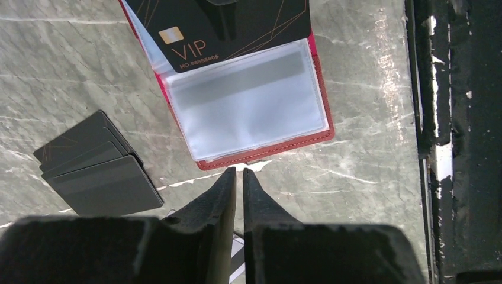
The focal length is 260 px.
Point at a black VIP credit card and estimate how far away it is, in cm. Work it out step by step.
Pixel: (260, 29)
Opposite edges: (151, 36), (308, 36)
Size in pixels = 308 - 151 = 157 px
Actual size ≈ 8.8 cm
Depth = focal length × actual size / size in pixels = 260 × 8.8 / 157 = 14.6 cm
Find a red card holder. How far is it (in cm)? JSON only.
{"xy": [268, 149], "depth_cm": 18.5}
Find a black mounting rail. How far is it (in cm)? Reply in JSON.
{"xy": [456, 142], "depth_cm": 17.0}
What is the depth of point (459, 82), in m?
0.154
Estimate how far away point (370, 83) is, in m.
0.161
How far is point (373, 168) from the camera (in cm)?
18.7
